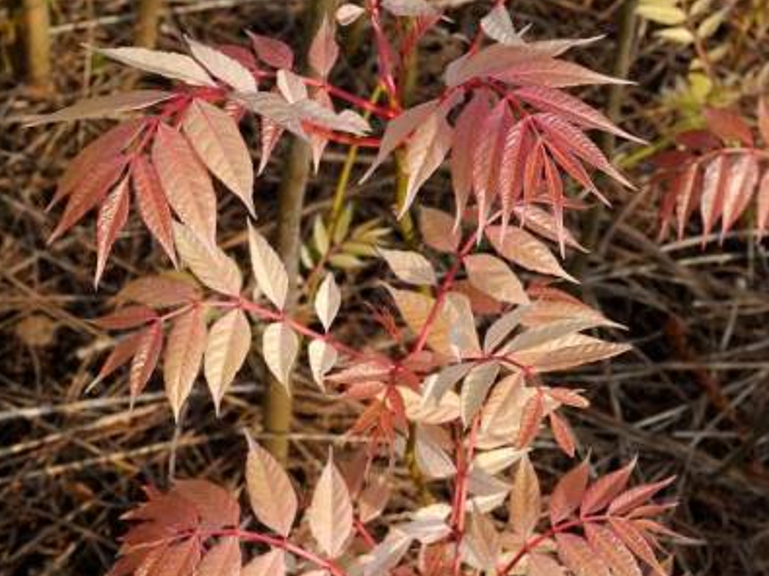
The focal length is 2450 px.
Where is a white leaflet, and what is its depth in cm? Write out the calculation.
Location: (162, 65)
Opposite edges: (100, 51), (211, 76)
Size in pixels = sqrt((211 - 100)**2 + (76 - 51)**2) = 114 px
Physical size ~ 6.2 cm
Distance = focal length * physical size / size in pixels = 2450 * 6.2 / 114 = 133.2 cm
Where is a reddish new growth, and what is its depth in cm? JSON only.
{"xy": [444, 380], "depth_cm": 143.9}
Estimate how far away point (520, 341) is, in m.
1.461
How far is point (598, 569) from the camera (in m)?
1.487
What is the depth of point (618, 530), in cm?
151.0
